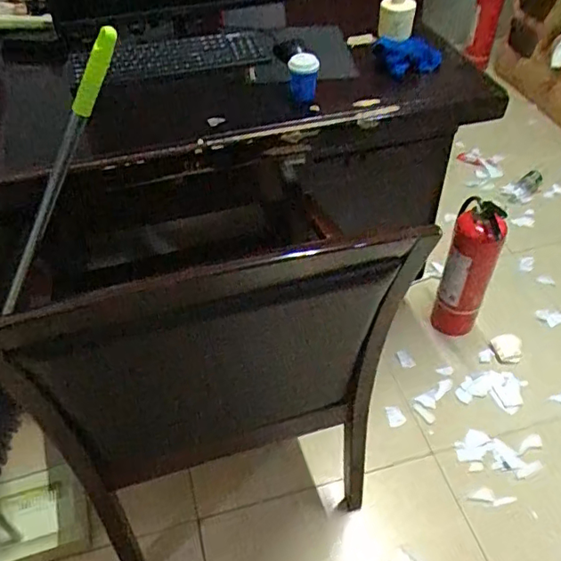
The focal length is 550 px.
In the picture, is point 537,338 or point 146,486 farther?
point 537,338

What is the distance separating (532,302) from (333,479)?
2.702ft

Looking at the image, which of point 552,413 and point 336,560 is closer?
point 336,560

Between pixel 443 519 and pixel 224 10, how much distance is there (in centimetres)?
127.9

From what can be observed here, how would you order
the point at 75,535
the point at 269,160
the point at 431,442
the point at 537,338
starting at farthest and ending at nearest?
the point at 537,338 > the point at 431,442 > the point at 75,535 > the point at 269,160

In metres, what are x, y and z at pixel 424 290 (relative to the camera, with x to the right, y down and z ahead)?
(0.427, 0.030, 1.629)

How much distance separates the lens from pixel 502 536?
119.5 centimetres

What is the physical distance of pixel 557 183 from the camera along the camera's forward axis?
193.5cm

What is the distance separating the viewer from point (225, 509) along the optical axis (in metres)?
1.249

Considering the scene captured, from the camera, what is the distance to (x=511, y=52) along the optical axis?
2458 millimetres

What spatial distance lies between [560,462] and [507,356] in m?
0.297

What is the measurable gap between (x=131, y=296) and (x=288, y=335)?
26.3 centimetres

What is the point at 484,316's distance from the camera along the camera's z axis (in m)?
1.565

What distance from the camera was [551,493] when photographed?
125.7cm

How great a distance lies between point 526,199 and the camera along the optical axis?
1926 mm

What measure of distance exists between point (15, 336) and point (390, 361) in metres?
1.097

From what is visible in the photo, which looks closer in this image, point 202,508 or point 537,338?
point 202,508

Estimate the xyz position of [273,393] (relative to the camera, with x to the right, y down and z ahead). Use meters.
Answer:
(-0.011, 0.185, 0.899)

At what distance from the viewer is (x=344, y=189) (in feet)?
4.060

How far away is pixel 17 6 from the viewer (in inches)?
51.35

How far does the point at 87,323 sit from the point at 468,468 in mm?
1055

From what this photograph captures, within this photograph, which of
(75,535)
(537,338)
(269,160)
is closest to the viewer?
(269,160)

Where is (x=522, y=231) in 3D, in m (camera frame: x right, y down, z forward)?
(0.824, -0.169, 1.872)
